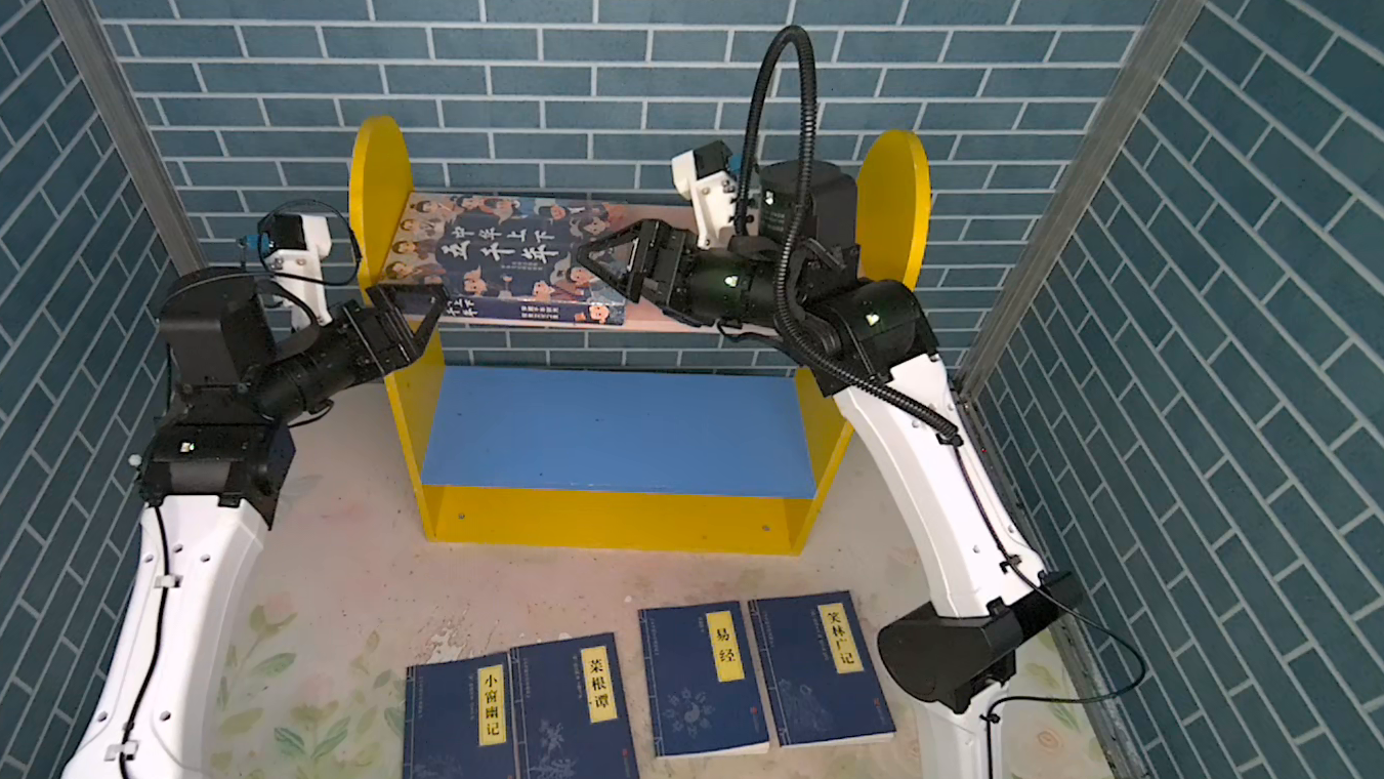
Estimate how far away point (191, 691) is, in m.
0.432
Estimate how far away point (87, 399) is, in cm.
87.4
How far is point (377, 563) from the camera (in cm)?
102.9
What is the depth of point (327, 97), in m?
0.928
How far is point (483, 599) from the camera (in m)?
0.993
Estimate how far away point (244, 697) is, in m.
0.911
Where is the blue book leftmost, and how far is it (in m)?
(459, 713), 0.882 m
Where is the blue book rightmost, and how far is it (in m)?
(823, 683), 0.907 m
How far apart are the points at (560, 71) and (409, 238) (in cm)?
30.8
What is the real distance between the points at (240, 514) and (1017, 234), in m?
1.091
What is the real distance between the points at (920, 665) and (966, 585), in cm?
8.3
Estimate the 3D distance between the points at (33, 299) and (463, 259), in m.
0.463
